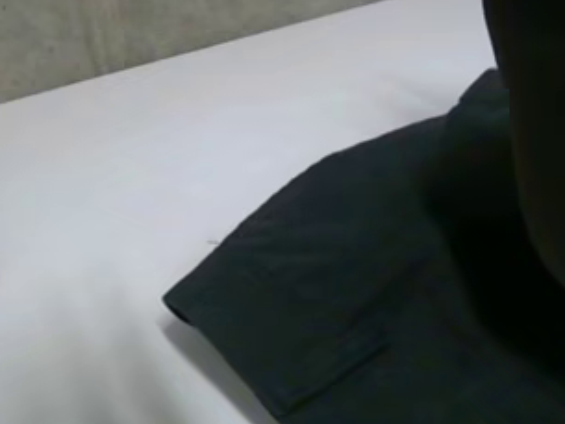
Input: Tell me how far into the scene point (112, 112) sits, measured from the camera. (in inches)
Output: 24.1
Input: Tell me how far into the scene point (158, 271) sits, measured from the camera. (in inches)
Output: 15.0
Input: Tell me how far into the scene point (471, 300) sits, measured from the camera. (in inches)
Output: 11.2
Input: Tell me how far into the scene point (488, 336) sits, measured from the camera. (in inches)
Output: 10.7
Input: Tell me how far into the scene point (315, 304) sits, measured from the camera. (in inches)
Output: 11.5
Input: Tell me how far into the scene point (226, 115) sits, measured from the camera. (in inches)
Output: 22.2
